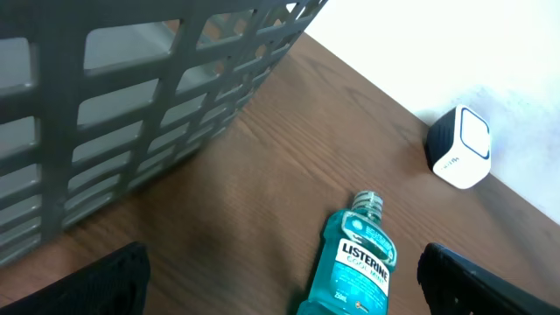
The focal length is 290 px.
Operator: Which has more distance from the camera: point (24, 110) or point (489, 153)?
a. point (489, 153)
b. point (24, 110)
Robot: a
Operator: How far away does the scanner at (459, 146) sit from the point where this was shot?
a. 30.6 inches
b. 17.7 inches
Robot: b
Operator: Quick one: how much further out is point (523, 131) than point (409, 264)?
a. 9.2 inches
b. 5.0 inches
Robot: a
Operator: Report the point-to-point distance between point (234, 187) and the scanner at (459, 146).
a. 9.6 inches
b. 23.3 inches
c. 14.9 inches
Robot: c
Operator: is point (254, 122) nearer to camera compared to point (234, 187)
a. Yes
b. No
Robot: b
